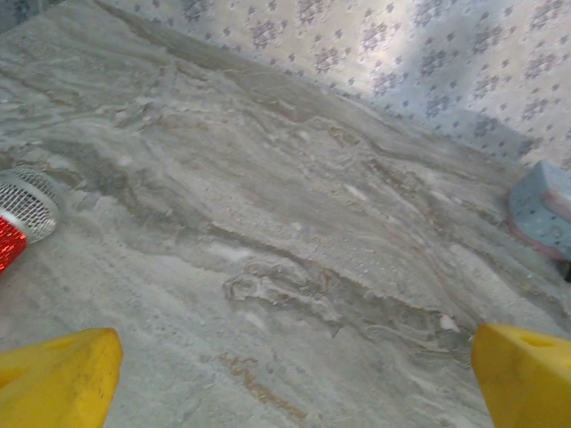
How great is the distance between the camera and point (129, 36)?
0.49 metres

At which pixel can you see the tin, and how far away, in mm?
(544,209), 477 mm

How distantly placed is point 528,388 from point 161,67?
0.50 m

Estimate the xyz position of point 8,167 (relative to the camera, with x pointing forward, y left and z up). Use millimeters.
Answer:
(281, 229, 39)

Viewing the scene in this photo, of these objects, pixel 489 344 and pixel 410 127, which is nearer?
pixel 489 344

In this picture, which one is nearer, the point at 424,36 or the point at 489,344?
the point at 489,344

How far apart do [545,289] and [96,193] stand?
533 mm

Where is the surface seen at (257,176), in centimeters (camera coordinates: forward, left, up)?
(38.7, 3.6, 4.1)

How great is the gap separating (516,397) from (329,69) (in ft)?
2.03

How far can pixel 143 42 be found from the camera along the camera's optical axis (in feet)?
1.60

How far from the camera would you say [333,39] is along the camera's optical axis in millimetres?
583

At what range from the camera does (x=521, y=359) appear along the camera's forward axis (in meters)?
0.07

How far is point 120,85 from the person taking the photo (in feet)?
1.33

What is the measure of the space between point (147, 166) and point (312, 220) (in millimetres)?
174

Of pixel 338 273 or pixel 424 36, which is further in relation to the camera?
pixel 424 36

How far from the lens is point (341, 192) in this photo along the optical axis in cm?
42.5

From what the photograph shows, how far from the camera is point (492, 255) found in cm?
45.5

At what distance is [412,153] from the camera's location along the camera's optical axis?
566 millimetres
